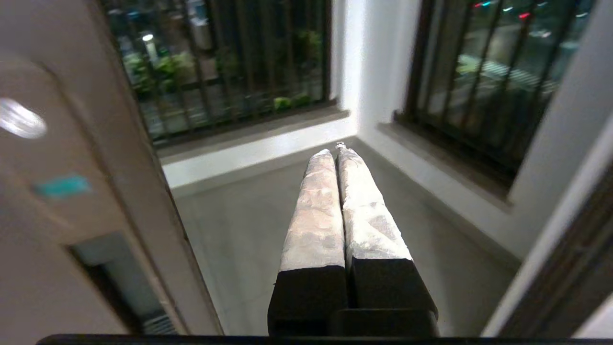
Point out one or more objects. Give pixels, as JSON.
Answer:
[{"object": "screw", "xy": [18, 120]}]

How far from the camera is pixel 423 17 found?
1543 mm
